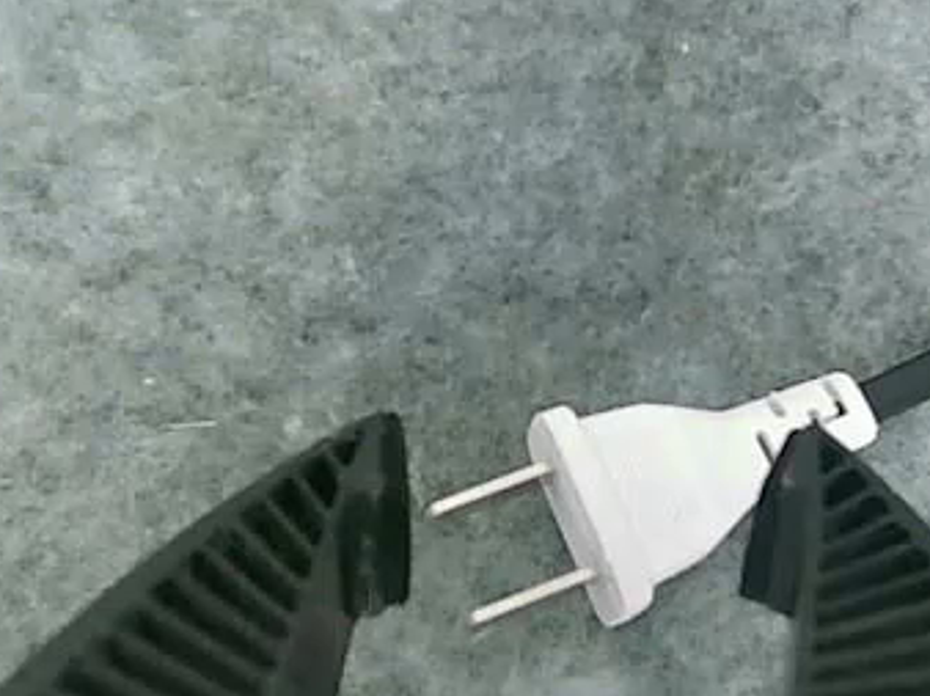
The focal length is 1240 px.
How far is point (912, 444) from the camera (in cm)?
15.8
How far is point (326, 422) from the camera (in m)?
0.156
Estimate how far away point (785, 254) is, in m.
0.161
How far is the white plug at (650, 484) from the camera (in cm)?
14.1
